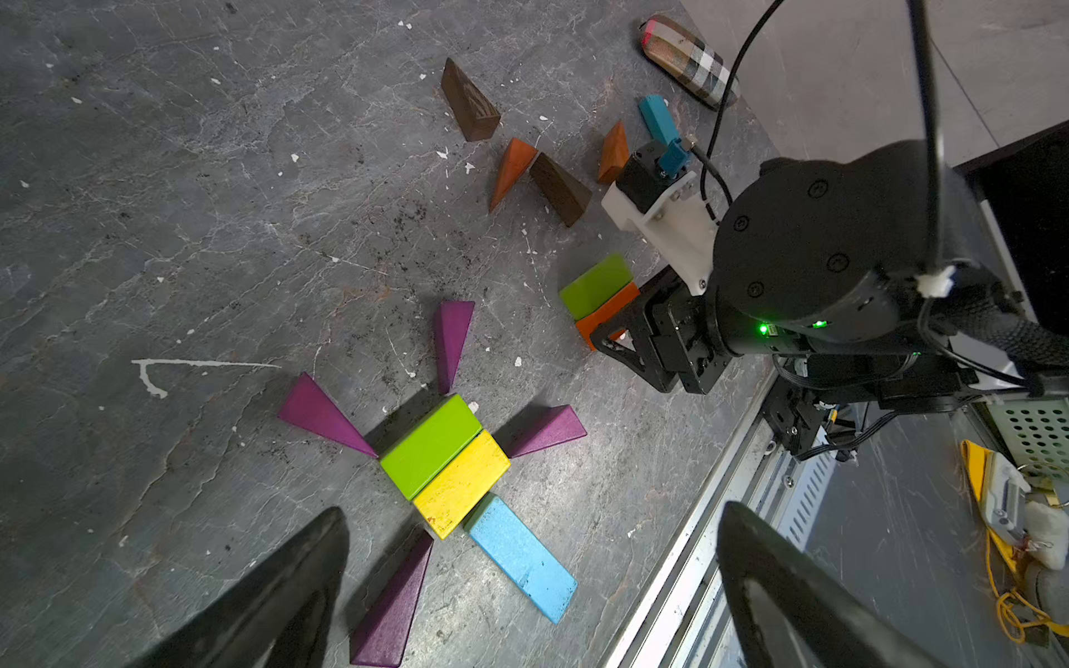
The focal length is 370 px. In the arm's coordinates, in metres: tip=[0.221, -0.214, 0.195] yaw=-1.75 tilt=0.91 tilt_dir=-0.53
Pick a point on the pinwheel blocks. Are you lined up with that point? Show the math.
Pinwheel blocks: pixel (445, 462)
Going straight down, the gripper lands at: (431, 495)
Gap right in the picture ≈ 0.007 m
Gap up in the picture ≈ 0.018 m
Picture right, in the arm's axes = (cos(yaw), sin(yaw)) = (cos(-1.75), sin(-1.75)) = (-0.178, -0.984)
Picture up, in the arm's axes = (-sin(yaw), cos(yaw)) = (0.984, -0.178)
Move = gap right * picture right + gap up * picture up = 0.007 * (-0.178, -0.984) + 0.018 * (0.984, -0.178) = (0.016, -0.010) m
Target = tip + move = (0.221, -0.214) + (0.016, -0.010) = (0.237, -0.224) m
Length of the move = sqrt(0.016^2 + (-0.010)^2) = 0.019 m
Lined up (within 0.02 m)? 0.019 < 0.02, so yes
